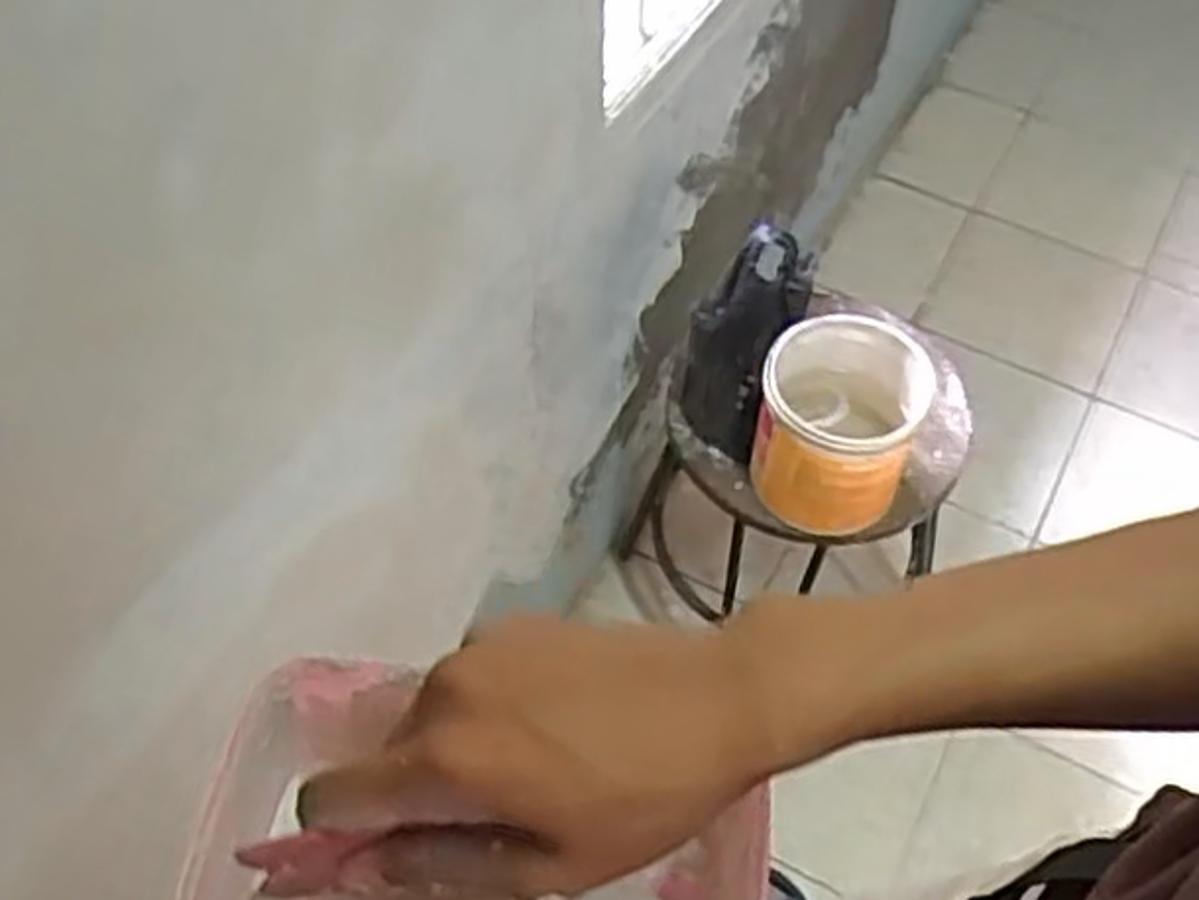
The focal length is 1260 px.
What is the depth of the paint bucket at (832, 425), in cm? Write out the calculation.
Edges: (843, 313), (843, 537)
Physical span ≈ 22.1 cm
Apparent span = 537 - 313 = 224 px
Distance from the camera = focal length × physical span / apparent span = 1260 × 22.1 / 224 = 124.3 cm
